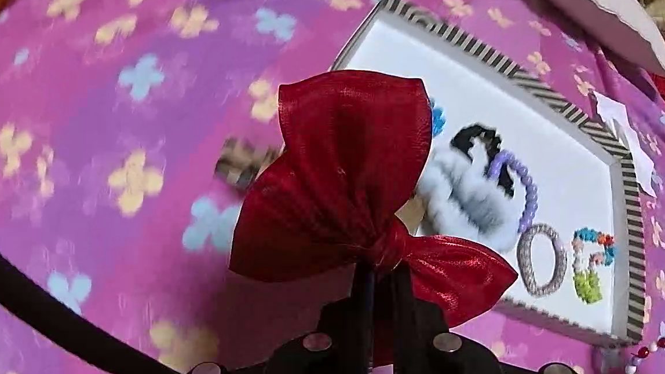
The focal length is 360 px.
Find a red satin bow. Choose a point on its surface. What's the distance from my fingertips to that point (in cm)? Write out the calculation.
Where the fingertips would meet: pixel (384, 273), depth: about 13.1 cm
Red satin bow: pixel (321, 208), depth: about 11.1 cm
Ahead = object depth - fingertip depth = 11.1 - 13.1 = -2.0 cm
Right of the fingertips: about -2.0 cm
Down from the fingertips: about -2.6 cm
Total distance = sqrt(ahead^2 + right^2 + down^2) = sqrt((-2.0)^2 + (-2.0)^2 + (-2.6)^2) = 3.8 cm
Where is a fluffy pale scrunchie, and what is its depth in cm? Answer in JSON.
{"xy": [469, 206], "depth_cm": 22.8}
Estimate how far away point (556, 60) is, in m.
0.45
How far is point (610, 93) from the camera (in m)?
0.47
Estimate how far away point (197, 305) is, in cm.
17.3
